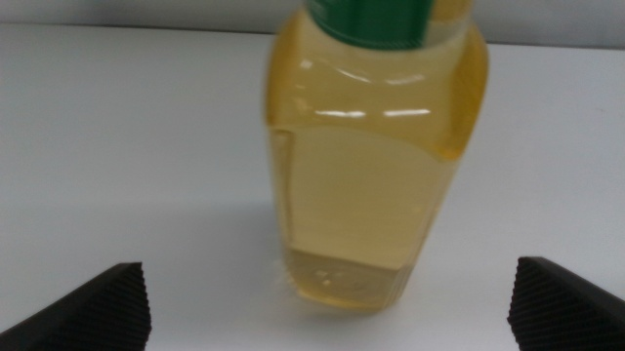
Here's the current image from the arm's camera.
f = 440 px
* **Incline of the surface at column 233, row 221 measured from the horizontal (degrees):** 0 deg
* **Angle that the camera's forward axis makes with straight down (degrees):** 37 deg
